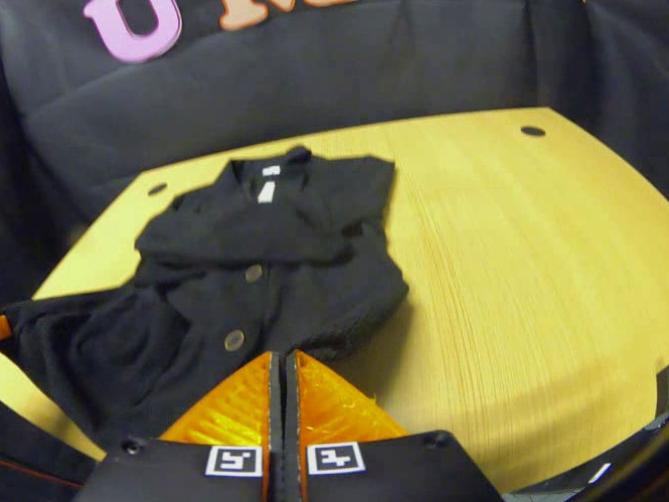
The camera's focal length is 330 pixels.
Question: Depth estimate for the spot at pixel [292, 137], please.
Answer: 79.1 cm

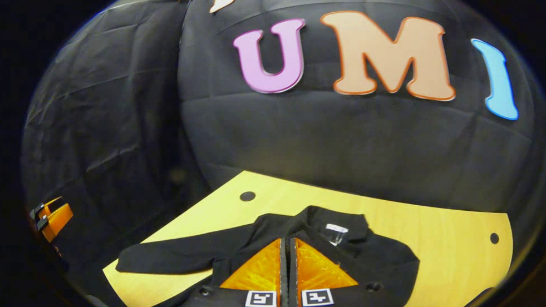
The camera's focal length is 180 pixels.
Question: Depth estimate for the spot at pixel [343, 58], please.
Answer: 41.6 cm

